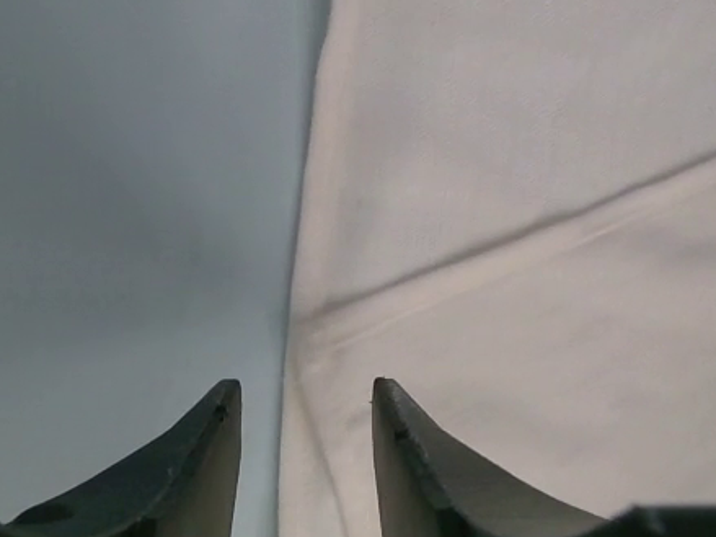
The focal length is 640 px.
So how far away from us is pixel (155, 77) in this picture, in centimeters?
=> 15.4 cm
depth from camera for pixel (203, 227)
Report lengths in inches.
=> 6.5 in
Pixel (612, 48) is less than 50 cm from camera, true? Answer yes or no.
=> yes
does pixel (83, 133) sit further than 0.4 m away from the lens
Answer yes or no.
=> no
